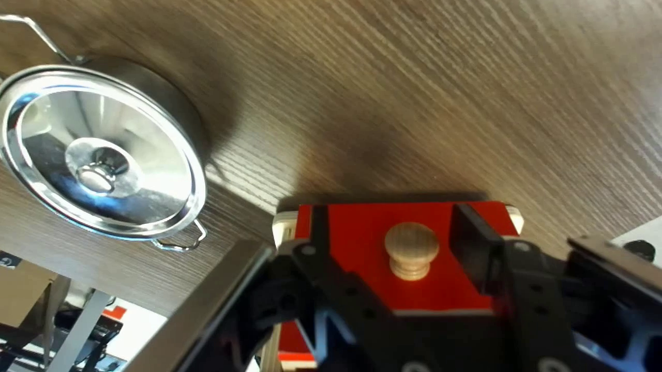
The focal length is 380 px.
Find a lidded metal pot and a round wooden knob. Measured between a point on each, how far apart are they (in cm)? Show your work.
Lidded metal pot: pixel (103, 155), depth ≈ 18.3 cm
Round wooden knob: pixel (411, 245), depth ≈ 17.8 cm
Gap across the image ≈ 15.3 cm
Depth gap = 18.3 - 17.8 = 0.5 cm
Total distance = √(gap across the image² + depth gap²) = √(15.3² + 0.5²) = 15.3 cm
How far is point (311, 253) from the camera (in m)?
0.122
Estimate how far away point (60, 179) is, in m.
0.194
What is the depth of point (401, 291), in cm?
17.8
